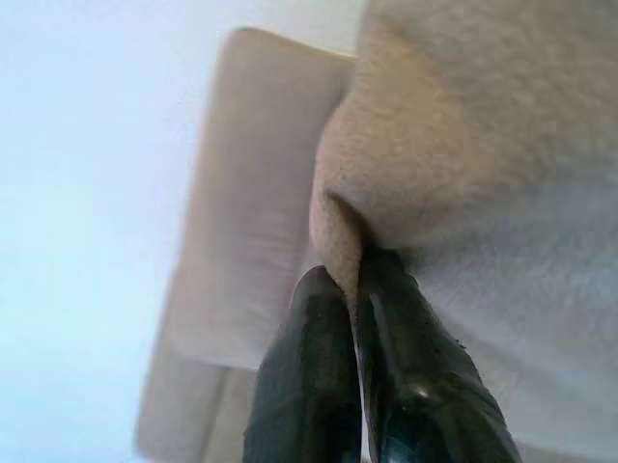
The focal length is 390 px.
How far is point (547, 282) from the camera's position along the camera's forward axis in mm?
83

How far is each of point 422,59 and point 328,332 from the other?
0.168ft

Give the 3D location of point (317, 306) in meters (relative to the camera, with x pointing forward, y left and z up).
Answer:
(0.071, -0.002, -0.013)

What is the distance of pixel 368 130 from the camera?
7.1 centimetres

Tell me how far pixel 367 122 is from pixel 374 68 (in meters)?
0.01

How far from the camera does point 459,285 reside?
86mm

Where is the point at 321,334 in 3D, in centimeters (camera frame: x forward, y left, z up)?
(6.5, -0.2, -1.6)

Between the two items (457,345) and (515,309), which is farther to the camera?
(515,309)

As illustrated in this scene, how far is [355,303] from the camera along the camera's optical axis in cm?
7.7

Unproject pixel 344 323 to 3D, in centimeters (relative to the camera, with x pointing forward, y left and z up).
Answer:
(6.9, -0.6, -1.5)

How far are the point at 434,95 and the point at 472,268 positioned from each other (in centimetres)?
3.7

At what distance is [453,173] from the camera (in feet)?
0.23

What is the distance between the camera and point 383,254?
0.256 ft

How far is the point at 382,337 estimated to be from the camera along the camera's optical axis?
0.216ft

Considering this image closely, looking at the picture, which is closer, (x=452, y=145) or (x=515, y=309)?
(x=452, y=145)

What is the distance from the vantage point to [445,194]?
71 mm

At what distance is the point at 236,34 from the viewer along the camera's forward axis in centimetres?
61.1

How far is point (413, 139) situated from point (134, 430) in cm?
124.4

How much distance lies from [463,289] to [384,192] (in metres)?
0.03
